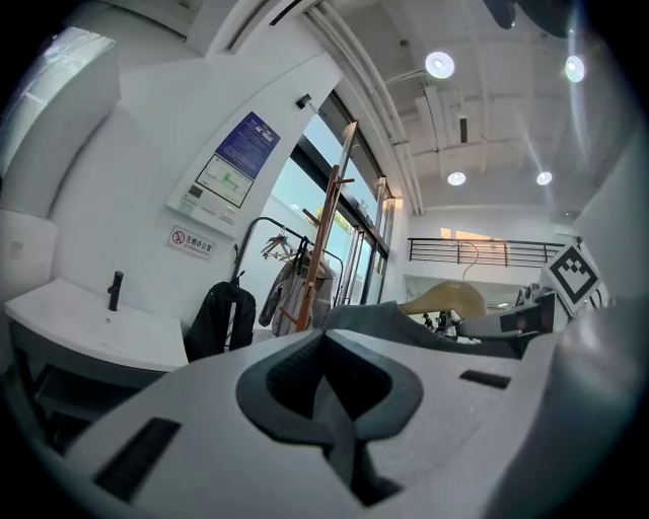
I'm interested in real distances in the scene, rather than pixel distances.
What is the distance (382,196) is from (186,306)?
430.1 cm

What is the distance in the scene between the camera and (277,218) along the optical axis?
1460mm

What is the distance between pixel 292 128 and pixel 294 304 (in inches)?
57.86

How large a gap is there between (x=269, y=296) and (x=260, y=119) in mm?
1397

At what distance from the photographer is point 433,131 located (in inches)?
103.63

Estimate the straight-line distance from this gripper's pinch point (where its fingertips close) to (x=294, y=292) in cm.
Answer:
115.6

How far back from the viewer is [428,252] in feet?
14.33

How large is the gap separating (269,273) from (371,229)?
2333mm

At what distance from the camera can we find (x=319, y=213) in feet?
6.49

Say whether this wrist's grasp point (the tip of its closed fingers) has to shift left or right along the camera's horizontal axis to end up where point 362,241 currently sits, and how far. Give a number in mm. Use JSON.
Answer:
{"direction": "right", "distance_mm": 718}

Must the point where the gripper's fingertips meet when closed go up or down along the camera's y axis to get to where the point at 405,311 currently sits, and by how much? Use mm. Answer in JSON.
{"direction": "down", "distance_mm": 30}

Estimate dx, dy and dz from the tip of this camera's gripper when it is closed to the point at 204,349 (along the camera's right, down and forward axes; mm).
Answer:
(-533, 359, 405)

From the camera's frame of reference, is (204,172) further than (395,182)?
No

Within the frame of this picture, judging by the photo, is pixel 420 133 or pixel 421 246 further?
pixel 421 246

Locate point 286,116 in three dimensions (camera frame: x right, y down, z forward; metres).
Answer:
(-0.303, -1.162, 0.987)

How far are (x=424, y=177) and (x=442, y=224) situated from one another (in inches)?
71.56

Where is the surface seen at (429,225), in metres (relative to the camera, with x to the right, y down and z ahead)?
(3.616, -1.046, 4.564)

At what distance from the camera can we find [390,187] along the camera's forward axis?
4.15m

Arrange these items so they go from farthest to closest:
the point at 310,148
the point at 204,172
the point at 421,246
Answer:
the point at 421,246
the point at 310,148
the point at 204,172

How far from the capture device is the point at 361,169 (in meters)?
3.13

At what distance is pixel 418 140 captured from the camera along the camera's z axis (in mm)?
3083

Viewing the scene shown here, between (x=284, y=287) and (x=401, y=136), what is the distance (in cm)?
401.9

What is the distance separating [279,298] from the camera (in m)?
1.24

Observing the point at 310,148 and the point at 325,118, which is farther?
the point at 325,118

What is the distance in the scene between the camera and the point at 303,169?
5.526ft

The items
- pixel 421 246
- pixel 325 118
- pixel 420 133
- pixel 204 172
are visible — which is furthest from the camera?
pixel 421 246

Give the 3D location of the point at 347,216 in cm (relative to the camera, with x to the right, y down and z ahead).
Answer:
(39.1, -64.7, 242.3)
